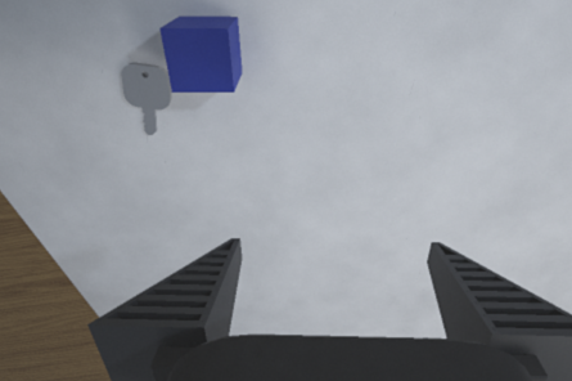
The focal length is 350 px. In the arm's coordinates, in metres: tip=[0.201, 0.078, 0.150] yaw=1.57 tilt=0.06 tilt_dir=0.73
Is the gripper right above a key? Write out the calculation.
Key: at (147, 90)
Where the gripper would land: (318, 118)
Error right in the picture ≈ -0.106 m
Error up in the picture ≈ 0.021 m
Picture right, in the arm's axes = (cos(yaw), sin(yaw)) = (cos(1.57), sin(1.57)) = (0.001, 1.000)
Picture up, in the arm's axes = (-sin(yaw), cos(yaw)) = (-1.000, 0.001)
Move = error right · picture right + error up · picture up = -0.106 · (0.001, 1.000) + 0.021 · (-1.000, 0.001) = (-0.021, -0.106) m
New position = tip + move = (0.201, 0.078) + (-0.021, -0.106) = (0.180, -0.028) m
Distance to move = √((-0.021)² + (-0.106)²) = 0.108 m
Lined up (within 0.02 m)? 0.108 ≥ 0.02, so no
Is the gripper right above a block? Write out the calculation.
Block: at (202, 54)
Where the gripper would land: (318, 118)
Error right in the picture ≈ -0.061 m
Error up in the picture ≈ 0.051 m
Picture right, in the arm's axes = (cos(yaw), sin(yaw)) = (cos(1.57), sin(1.57)) = (0.001, 1.000)
Picture up, in the arm's axes = (-sin(yaw), cos(yaw)) = (-1.000, 0.001)
Move = error right · picture right + error up · picture up = -0.061 · (0.001, 1.000) + 0.051 · (-1.000, 0.001) = (-0.051, -0.061) m
New position = tip + move = (0.201, 0.078) + (-0.051, -0.061) = (0.150, 0.017) m
Distance to move = √((-0.051)² + (-0.061)²) = 0.080 m
Lined up (within 0.02 m)? 0.080 ≥ 0.02, so no
